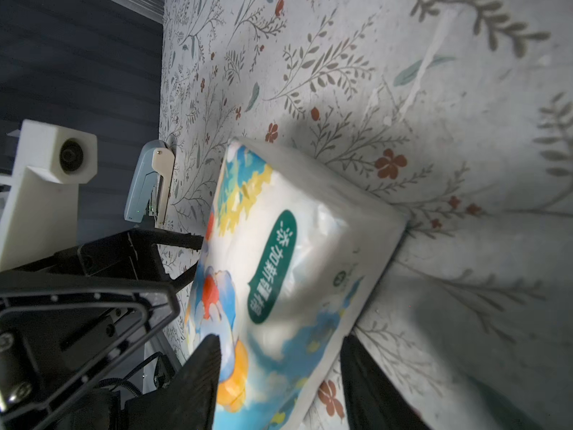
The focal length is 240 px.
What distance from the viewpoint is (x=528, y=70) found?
0.08m

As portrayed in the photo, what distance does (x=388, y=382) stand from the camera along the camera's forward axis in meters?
0.07

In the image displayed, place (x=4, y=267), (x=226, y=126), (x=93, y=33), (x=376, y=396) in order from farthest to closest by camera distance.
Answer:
(x=93, y=33), (x=226, y=126), (x=4, y=267), (x=376, y=396)

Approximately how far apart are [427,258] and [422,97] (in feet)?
0.21

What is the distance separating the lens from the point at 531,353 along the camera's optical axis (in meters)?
0.08

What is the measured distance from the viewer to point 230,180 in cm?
11.3

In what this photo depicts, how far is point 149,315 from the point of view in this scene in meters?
0.10

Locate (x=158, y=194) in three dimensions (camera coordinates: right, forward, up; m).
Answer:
(-0.239, 0.444, 0.037)

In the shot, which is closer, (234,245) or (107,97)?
(234,245)

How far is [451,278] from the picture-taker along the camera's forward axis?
0.09 m

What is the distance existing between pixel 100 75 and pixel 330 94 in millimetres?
638

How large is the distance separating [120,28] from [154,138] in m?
0.24

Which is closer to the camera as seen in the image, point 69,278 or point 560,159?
point 560,159

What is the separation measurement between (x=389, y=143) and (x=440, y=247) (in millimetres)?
49

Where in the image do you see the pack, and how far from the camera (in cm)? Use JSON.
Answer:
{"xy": [284, 261], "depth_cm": 8.2}

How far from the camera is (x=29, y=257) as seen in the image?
13.1 centimetres

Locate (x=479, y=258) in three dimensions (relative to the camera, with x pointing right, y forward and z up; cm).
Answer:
(6.9, 8.7, -1.4)

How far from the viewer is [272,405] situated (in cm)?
10.0
